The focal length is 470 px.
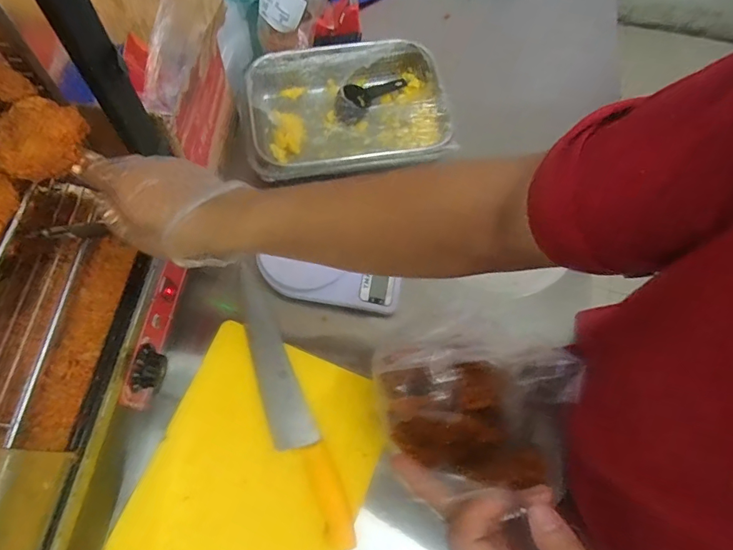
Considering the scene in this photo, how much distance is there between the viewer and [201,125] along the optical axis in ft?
1.788

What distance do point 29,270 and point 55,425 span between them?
0.172 metres

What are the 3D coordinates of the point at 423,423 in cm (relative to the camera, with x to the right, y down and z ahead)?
(6.0, 16.0, 51.7)

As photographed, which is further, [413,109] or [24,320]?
[413,109]

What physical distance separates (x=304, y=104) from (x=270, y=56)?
0.282 ft

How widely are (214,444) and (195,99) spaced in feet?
1.327

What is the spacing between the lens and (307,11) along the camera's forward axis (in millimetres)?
668

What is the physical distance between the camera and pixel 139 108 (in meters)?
0.408

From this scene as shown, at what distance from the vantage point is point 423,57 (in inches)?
28.72

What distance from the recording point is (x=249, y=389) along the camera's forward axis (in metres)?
0.578

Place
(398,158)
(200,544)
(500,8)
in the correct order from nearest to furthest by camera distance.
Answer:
(200,544), (398,158), (500,8)

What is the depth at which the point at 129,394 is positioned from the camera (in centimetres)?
49.5

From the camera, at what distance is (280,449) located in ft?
1.783

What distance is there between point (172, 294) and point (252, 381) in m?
0.146

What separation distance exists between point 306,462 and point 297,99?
1.760 feet

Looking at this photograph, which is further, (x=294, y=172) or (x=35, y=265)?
(x=294, y=172)

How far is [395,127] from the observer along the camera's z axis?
723 millimetres

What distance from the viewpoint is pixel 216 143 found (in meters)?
0.614

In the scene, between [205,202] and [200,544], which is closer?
[205,202]

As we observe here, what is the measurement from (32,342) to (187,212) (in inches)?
9.81

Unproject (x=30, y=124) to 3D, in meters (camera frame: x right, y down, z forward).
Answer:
(-0.252, -0.113, 0.330)

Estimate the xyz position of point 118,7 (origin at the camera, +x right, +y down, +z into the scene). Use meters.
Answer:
(-0.314, -0.339, 0.569)

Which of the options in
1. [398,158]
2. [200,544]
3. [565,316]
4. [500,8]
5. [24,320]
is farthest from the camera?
[500,8]
